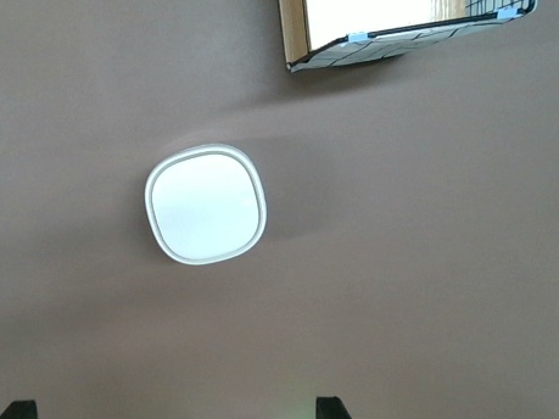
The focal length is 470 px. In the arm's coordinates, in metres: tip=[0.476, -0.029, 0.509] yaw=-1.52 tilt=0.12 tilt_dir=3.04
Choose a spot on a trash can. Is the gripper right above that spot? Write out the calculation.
Trash can: at (203, 204)
Going straight down, the gripper lands at: (209, 195)
Error right in the image ≈ -0.007 m
Error up in the image ≈ -0.010 m
Image right, in the arm's axes = (cos(yaw), sin(yaw)) = (cos(-1.52), sin(-1.52)) = (0.051, -0.999)
Image up, in the arm's axes = (-sin(yaw), cos(yaw)) = (0.999, 0.051)
Move = error right × image right + error up × image up = -0.007 × (0.051, -0.999) + (-0.010) × (0.999, 0.051) = (-0.010, 0.006) m
New position = tip + move = (0.476, -0.029) + (-0.010, 0.006) = (0.466, -0.023) m
Distance to move = √((-0.010)² + 0.006²) = 0.012 m
Lined up (within 0.02 m)? 0.012 < 0.02, so yes
